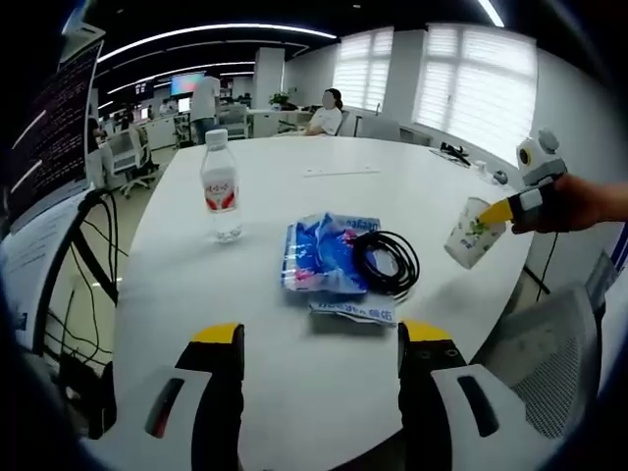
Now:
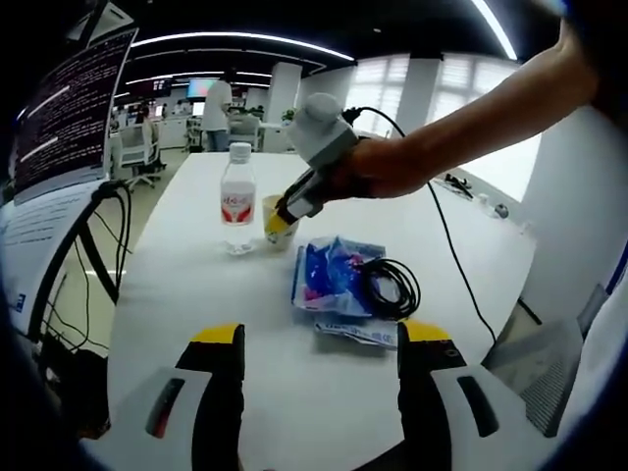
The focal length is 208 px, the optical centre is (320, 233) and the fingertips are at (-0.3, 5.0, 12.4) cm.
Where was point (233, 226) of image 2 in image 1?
[219, 213]
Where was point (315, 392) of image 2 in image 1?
[312, 377]
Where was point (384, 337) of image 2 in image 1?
[382, 313]
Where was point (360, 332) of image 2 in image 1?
[356, 310]
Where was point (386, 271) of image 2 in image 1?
[381, 243]
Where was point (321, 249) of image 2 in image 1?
[311, 227]
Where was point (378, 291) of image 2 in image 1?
[374, 266]
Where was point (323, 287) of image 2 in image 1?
[314, 266]
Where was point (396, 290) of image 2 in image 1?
[394, 263]
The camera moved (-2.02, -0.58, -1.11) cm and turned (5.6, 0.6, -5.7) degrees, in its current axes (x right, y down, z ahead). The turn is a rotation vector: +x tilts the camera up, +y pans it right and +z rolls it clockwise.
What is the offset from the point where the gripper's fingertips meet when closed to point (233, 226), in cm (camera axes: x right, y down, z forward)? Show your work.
In image 1: (219, 213)
Lens distortion: too large to triangulate
Depth by eye ≈ 29.6 cm
Right of the camera ≈ -13.4 cm
Down from the camera ≈ -1.2 cm
From the fingertips = (right, down, depth) - fingertips = (-13.4, -1.2, 29.6) - (-0.3, 5.0, 12.4) = (-13.1, -6.2, 17.2) cm
Between the fingers? no
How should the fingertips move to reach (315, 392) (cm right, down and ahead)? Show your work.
In image 1: (312, 377)
Lens distortion: too large to triangulate
Depth by eye ≈ 17.0 cm
Right of the camera ≈ -0.6 cm
Down from the camera ≈ 16.6 cm
From the fingertips = (right, down, depth) - fingertips = (-0.6, 16.6, 17.0) - (-0.3, 5.0, 12.4) = (-0.3, 11.6, 4.6) cm
Between the fingers? no
